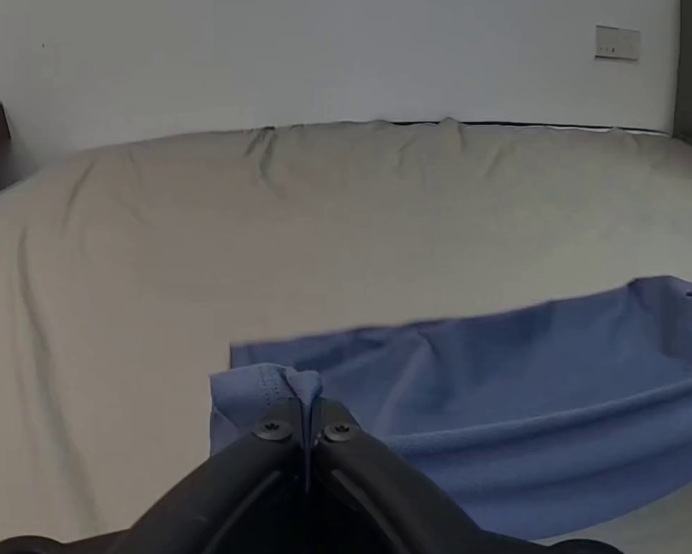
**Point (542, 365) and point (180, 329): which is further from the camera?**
Point (180, 329)

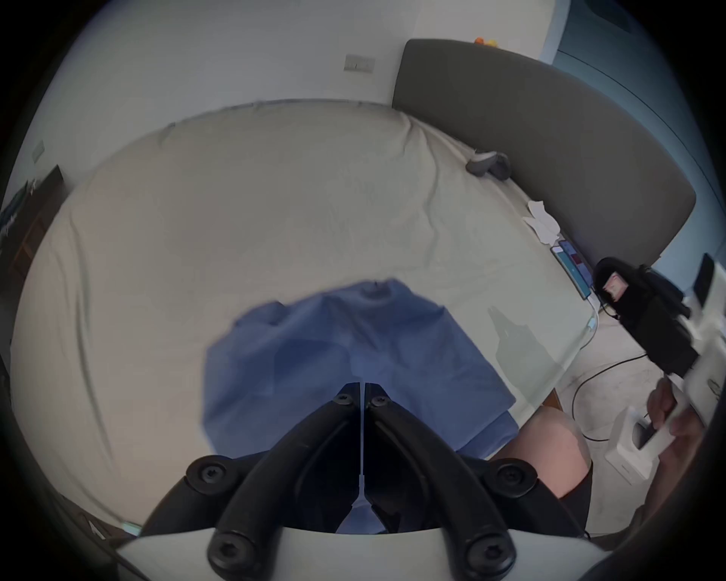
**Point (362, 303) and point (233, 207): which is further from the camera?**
Point (233, 207)

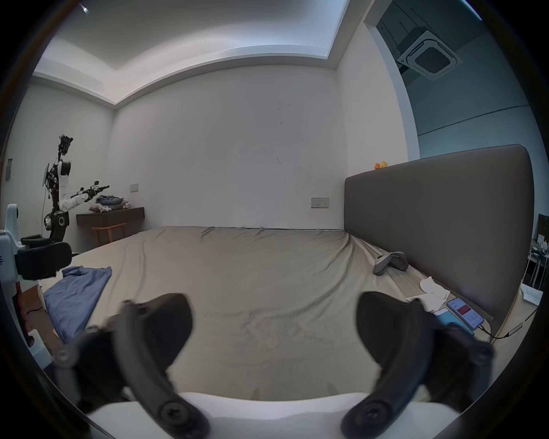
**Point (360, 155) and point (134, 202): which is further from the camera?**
Point (134, 202)

